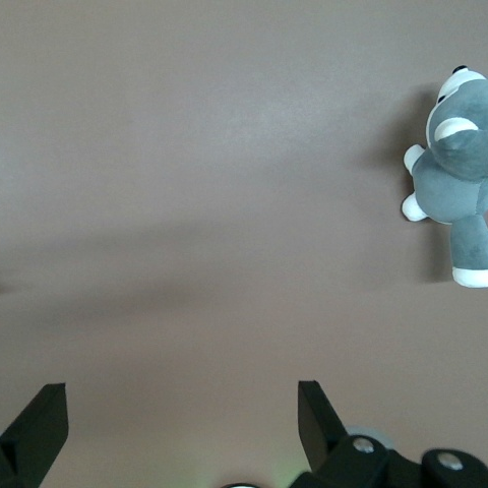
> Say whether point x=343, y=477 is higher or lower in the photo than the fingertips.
lower
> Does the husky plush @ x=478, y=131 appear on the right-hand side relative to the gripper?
yep
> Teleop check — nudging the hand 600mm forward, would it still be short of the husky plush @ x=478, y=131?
nope
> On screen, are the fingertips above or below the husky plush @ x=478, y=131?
below
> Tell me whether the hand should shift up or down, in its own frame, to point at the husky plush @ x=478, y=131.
up
